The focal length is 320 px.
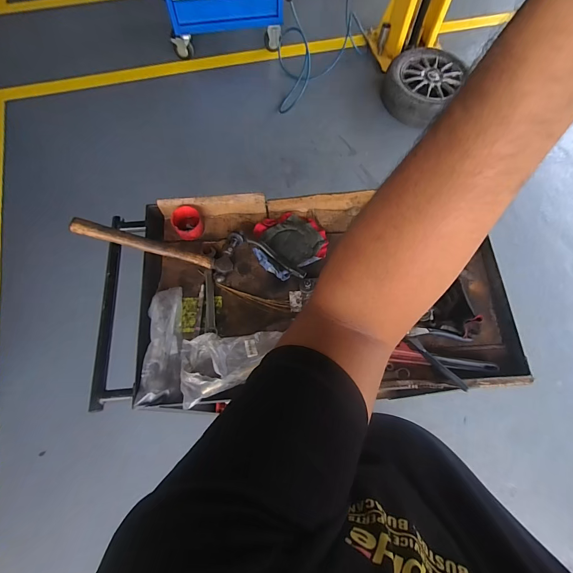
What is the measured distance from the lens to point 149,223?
775 millimetres

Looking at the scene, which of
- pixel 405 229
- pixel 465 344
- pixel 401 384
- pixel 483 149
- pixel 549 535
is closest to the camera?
pixel 483 149

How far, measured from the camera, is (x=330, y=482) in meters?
0.186

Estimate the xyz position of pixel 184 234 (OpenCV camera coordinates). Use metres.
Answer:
(-0.237, -0.119, 0.761)

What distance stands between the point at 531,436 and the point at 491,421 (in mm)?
196

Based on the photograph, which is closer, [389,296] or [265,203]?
[389,296]

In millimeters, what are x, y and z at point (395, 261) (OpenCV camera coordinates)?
(75, -17, 219)

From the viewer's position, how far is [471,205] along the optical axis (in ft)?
0.645

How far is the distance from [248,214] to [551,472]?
5.714ft

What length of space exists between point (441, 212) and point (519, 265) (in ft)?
6.130

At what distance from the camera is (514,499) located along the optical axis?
1.353 meters

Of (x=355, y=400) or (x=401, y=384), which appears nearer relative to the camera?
(x=355, y=400)

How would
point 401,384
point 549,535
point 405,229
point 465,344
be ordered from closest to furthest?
point 405,229, point 401,384, point 465,344, point 549,535

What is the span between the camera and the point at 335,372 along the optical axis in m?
0.217

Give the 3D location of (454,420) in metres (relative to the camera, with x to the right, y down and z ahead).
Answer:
(0.784, 0.627, 1.436)

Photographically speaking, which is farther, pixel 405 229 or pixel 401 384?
pixel 401 384

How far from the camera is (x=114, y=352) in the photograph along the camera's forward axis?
71.3 cm

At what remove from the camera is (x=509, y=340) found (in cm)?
69.5

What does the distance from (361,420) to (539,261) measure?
195.5 centimetres

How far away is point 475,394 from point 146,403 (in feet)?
4.796

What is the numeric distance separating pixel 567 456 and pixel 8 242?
3162 millimetres

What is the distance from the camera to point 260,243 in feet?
2.528

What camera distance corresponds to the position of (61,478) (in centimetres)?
129.3
